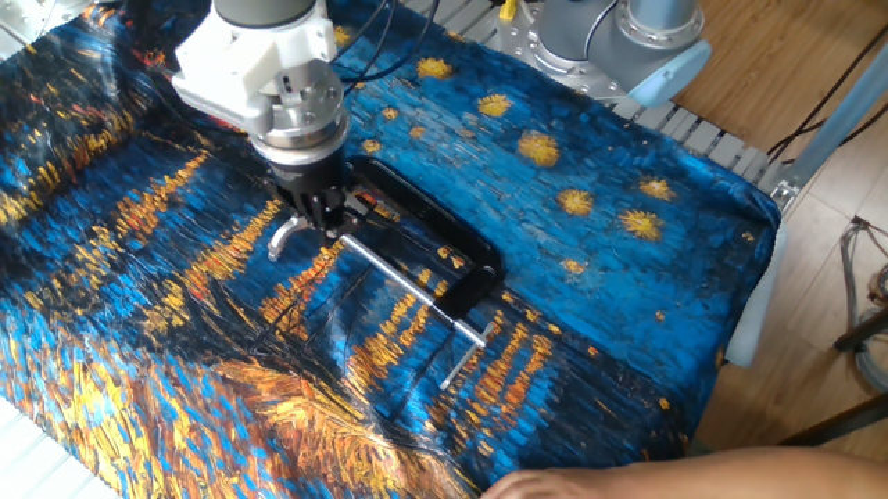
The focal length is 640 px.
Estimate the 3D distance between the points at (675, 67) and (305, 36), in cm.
54.7
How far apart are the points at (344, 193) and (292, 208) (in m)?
0.085
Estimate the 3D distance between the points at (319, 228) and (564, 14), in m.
0.507
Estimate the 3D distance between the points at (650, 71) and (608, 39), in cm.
7.8
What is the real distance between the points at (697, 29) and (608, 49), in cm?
11.9
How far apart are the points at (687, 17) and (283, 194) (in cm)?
53.8
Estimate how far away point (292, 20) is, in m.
0.467
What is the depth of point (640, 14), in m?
0.809
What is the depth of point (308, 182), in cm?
59.3
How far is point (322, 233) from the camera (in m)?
0.695
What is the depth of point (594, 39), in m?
0.909
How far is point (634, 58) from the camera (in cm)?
85.9
